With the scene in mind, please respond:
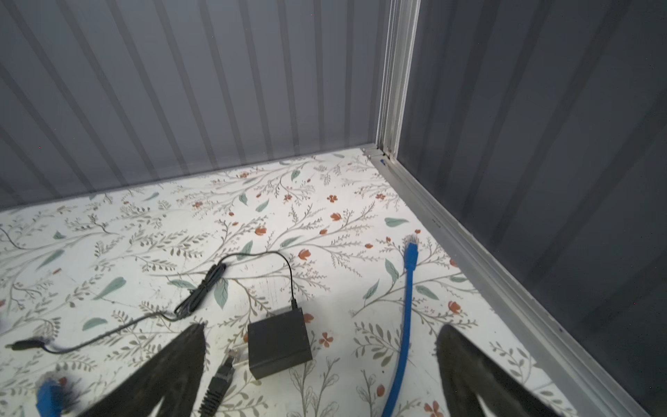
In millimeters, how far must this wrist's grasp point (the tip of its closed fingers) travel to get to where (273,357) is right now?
114

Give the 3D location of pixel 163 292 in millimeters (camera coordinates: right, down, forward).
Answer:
(-174, 92, 258)

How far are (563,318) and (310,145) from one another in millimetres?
445

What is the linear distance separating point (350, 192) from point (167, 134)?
34.2 cm

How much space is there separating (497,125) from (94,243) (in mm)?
538

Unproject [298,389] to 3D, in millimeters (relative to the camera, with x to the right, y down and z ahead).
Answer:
(-18, 139, 186)

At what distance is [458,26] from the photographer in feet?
1.003

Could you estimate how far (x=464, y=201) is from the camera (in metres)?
0.346

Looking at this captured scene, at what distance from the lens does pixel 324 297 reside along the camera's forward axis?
243 mm

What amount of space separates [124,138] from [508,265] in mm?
615

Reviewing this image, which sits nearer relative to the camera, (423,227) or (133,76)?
(423,227)

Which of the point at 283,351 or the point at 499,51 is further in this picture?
the point at 499,51

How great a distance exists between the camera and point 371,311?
230 millimetres

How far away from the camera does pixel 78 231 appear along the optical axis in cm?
33.8

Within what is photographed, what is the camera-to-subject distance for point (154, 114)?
400mm

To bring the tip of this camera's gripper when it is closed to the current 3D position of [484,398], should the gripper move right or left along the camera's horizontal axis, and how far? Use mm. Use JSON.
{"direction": "right", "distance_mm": 44}

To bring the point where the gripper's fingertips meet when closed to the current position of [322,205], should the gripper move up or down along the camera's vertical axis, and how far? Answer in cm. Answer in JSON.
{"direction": "up", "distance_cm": 4.7}

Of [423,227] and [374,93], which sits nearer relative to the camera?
[423,227]

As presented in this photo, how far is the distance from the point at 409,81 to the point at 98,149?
564 millimetres

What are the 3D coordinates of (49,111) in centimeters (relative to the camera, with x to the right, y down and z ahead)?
(-42.1, -13.3, 36.2)

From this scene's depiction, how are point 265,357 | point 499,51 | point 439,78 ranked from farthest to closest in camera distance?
1. point 439,78
2. point 499,51
3. point 265,357

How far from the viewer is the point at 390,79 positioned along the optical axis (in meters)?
0.450

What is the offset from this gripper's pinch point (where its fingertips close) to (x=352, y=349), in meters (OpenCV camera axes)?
(0.028, 0.070, 0.111)

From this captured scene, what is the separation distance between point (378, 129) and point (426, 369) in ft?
1.424

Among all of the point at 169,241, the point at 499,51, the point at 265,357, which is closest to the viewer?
the point at 265,357

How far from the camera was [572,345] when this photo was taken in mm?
223

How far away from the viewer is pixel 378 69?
0.451 metres
